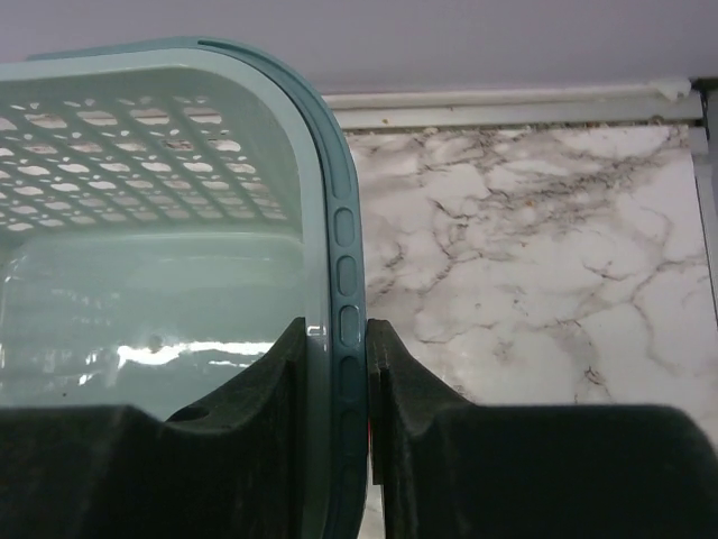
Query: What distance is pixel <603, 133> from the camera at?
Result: It's roughly 32.1 cm from the lens.
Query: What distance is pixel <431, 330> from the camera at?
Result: It's roughly 30.2 cm from the lens.
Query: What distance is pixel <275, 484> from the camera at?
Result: It's roughly 8.3 cm from the lens.
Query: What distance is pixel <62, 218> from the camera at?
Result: It's roughly 29.8 cm from the lens.
